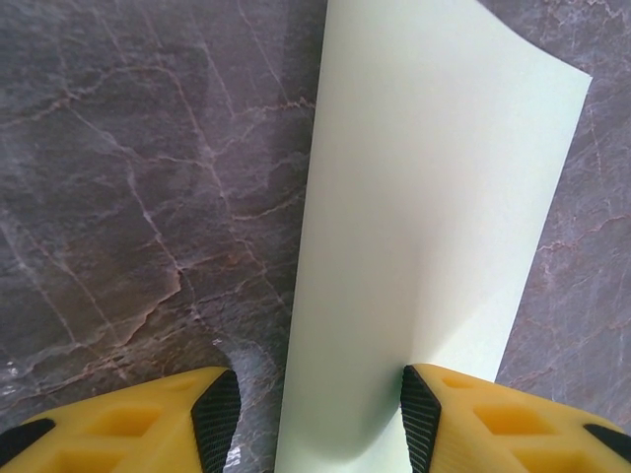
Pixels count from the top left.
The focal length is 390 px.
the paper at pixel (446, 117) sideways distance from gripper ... 3.0 cm right.
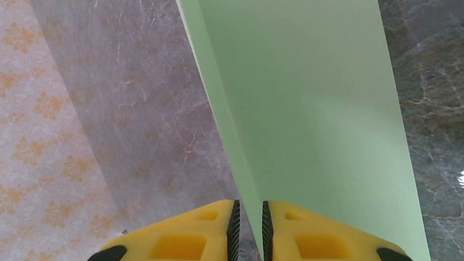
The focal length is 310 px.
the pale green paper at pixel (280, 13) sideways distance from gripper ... 1.1 cm right.
